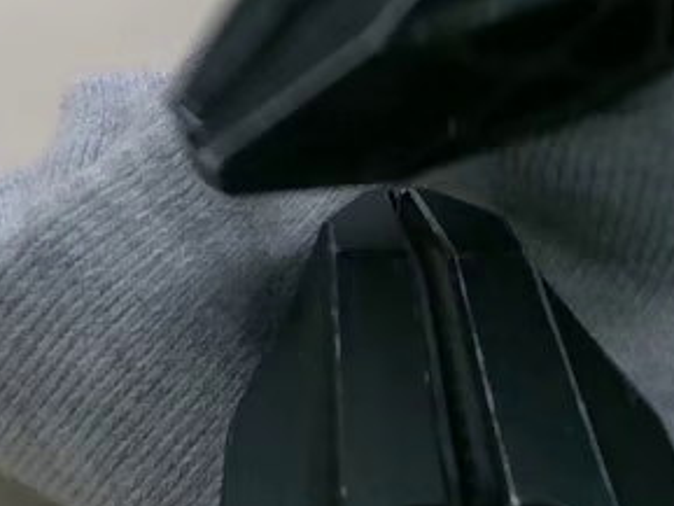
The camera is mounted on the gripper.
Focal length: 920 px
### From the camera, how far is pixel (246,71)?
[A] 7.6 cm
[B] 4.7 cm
[A] 7.6 cm

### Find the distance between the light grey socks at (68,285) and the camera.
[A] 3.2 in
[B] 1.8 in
[A] 3.2 in

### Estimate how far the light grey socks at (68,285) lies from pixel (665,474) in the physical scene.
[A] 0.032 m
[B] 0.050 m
[B] 0.050 m

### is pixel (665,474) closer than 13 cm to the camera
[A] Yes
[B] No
[A] Yes

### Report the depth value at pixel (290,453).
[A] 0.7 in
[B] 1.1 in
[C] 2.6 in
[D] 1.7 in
[C] 2.6 in

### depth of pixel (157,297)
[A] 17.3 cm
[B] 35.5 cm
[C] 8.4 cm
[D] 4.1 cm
[C] 8.4 cm

